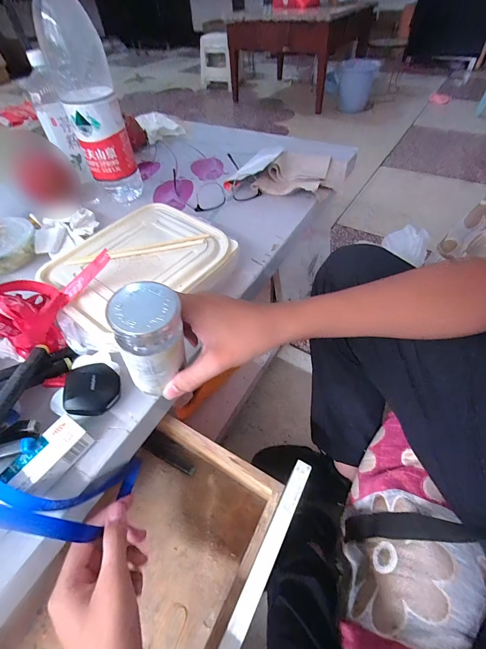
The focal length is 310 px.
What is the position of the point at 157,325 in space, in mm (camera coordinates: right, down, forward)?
(-65, 0, 234)

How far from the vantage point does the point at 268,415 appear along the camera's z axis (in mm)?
759

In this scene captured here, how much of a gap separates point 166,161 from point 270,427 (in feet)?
2.175

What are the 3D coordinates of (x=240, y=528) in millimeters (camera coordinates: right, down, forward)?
(-4, 265, 398)

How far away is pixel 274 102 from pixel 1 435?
2343mm

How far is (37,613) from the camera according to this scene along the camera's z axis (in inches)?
13.73

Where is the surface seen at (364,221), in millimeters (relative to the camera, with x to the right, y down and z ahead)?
(570, -481, 1441)

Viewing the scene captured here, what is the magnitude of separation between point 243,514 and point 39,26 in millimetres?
708

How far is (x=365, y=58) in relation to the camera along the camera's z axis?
6.960ft

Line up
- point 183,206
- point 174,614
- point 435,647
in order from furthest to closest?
point 183,206 → point 174,614 → point 435,647

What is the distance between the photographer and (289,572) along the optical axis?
1.361ft

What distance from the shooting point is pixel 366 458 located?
472 millimetres

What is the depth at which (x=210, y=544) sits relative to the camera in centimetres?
38.4

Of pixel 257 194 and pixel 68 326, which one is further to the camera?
pixel 257 194

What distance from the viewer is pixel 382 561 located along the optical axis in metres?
0.368

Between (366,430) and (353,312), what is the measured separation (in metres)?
0.270

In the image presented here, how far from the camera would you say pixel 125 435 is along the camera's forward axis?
311 millimetres

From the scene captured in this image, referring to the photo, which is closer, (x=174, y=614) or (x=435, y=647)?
(x=435, y=647)

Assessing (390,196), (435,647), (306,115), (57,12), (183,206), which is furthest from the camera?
(306,115)

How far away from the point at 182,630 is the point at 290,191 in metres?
0.648

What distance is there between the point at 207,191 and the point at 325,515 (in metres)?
0.634

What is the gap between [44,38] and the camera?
415mm

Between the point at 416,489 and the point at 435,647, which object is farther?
the point at 416,489
